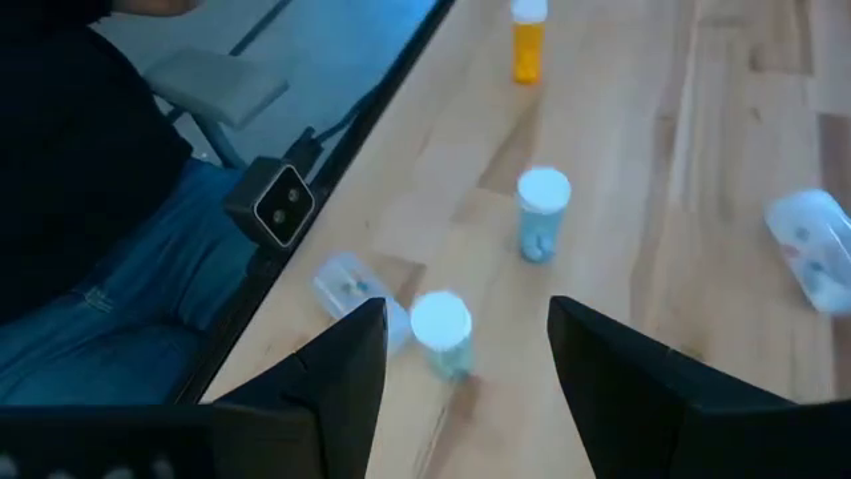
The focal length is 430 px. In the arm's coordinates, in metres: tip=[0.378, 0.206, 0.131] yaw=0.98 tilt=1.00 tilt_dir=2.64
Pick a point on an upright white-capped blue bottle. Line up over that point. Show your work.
Upright white-capped blue bottle: at (442, 330)
Spot straight below the gripper: (493, 436)
Gap right in the image ≈ -0.018 m
Gap up in the image ≈ 0.032 m
Image right, in the arm's axes = (cos(yaw), sin(yaw)) = (cos(0.98), sin(0.98)) = (0.557, 0.830)
Image up, in the arm's axes = (-sin(yaw), cos(yaw)) = (-0.830, 0.557)
Move = gap right * image right + gap up * image up = -0.018 * (0.557, 0.830) + 0.032 * (-0.830, 0.557) = (-0.037, 0.003) m
Goal = tip + move = (0.378, 0.206) + (-0.037, 0.003) = (0.341, 0.209) m
Length of the move = sqrt((-0.037)^2 + 0.003^2) = 0.037 m
Lined up to begin with (within 0.02 m)? 0.037 >= 0.02, so no
